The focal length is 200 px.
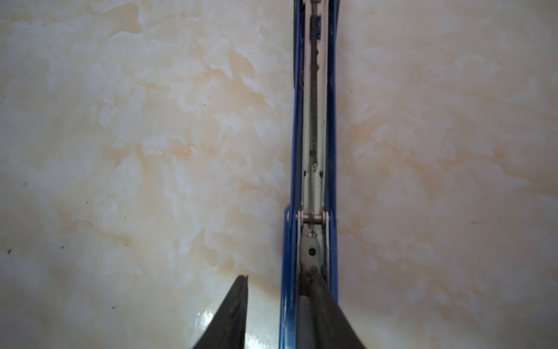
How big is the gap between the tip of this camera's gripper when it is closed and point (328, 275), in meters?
0.03

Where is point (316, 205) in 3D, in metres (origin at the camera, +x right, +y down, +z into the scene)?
(0.020, 0.015, 0.101)

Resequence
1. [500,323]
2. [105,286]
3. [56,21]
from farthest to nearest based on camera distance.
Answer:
[56,21] → [105,286] → [500,323]

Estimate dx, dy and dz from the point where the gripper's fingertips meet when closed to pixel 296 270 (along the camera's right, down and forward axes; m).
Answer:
(0.011, -0.006, 0.004)

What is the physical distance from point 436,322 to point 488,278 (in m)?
0.04

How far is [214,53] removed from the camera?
0.15 meters

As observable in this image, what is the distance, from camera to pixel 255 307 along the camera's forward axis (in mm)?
123

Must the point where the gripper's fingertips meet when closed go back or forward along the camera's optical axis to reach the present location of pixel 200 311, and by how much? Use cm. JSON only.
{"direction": "forward", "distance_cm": 3.3}

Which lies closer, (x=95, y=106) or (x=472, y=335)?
(x=472, y=335)

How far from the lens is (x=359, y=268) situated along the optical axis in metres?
0.12

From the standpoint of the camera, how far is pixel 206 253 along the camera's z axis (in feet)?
0.43

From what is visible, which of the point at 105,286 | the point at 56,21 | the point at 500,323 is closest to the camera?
the point at 500,323

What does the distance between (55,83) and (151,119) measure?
0.10m

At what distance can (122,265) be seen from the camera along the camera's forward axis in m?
0.14

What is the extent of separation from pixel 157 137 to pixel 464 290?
21.9 cm

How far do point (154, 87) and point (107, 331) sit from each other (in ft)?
0.55

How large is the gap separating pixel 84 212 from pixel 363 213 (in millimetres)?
201

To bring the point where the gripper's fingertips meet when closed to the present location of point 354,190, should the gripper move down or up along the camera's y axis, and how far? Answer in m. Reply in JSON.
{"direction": "up", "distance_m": 0.041}

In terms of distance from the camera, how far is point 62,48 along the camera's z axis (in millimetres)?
169

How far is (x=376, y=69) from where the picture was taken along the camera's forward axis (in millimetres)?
133

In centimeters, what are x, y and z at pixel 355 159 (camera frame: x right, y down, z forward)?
(5.1, -0.9, 12.7)

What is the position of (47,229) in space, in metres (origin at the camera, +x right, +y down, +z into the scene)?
(-0.175, 0.039, 0.148)

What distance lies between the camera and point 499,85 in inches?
4.83

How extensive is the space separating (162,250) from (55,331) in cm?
9.5

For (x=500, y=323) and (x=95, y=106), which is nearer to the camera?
(x=500, y=323)

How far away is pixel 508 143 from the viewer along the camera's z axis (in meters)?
0.12

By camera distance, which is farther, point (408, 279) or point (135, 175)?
point (135, 175)
